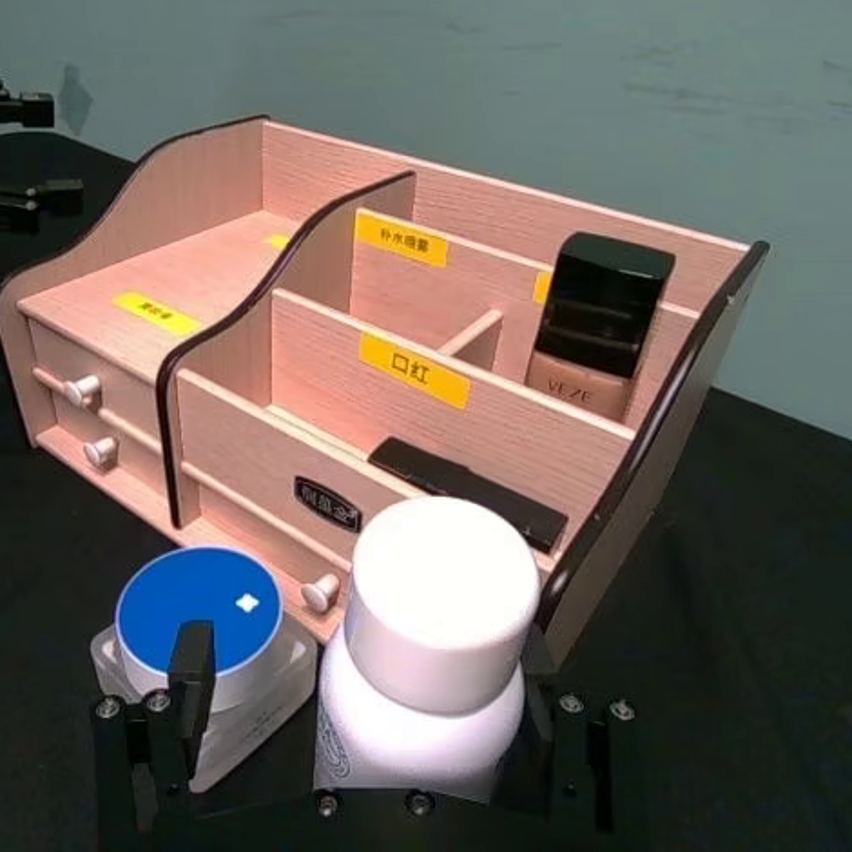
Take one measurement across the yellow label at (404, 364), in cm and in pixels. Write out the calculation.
Real span ≈ 4.8 cm
Opposite edges: (361, 343), (467, 396)
Span in pixels = √((467 − 361)² + (396 − 343)²) = 119 px
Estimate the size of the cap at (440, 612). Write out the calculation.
Real span ≈ 4.0 cm
Opposite edges: (427, 709), (457, 499)
Span in pixels = √((457 − 427)² + (709 − 499)²) = 212 px
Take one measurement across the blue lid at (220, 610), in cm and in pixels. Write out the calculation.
Real span ≈ 5.3 cm
Opposite edges: (118, 610), (281, 610)
Span in pixels = 281 − 118 = 163 px
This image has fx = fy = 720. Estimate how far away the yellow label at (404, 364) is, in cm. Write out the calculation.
Depth = focal length × real span ÷ span in pixels = 720 × 4.8 ÷ 119 = 29.0 cm
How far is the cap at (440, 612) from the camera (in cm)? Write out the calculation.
Depth = focal length × real span ÷ span in pixels = 720 × 4.0 ÷ 212 = 13.6 cm
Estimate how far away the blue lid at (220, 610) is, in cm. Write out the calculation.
Depth = focal length × real span ÷ span in pixels = 720 × 5.3 ÷ 163 = 23.4 cm
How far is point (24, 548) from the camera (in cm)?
32.0
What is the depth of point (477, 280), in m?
0.310
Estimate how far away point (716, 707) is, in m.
0.268
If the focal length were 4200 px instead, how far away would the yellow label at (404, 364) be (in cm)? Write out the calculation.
Depth = focal length × real span ÷ span in pixels = 4200 × 4.8 ÷ 119 = 169.4 cm
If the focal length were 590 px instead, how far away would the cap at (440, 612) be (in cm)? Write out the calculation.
Depth = focal length × real span ÷ span in pixels = 590 × 4.0 ÷ 212 = 11.1 cm
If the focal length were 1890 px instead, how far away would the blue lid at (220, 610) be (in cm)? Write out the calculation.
Depth = focal length × real span ÷ span in pixels = 1890 × 5.3 ÷ 163 = 61.5 cm
